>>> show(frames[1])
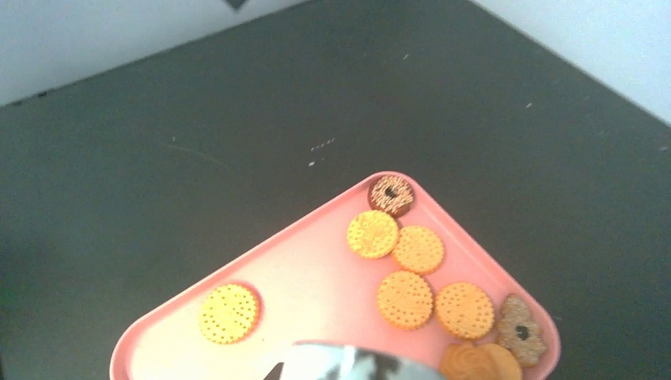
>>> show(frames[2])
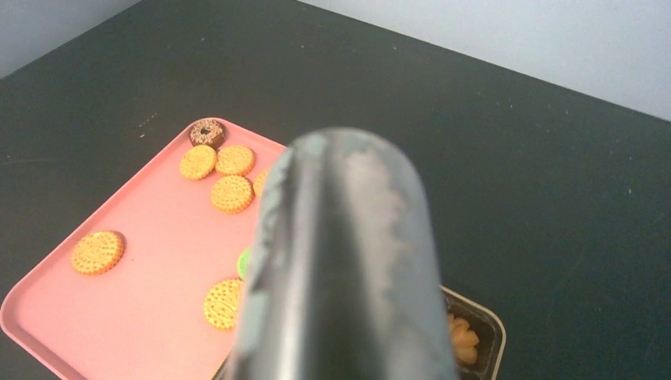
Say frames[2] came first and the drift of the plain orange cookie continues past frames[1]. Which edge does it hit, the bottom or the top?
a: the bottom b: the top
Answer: a
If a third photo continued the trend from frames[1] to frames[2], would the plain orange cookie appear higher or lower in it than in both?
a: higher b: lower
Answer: a
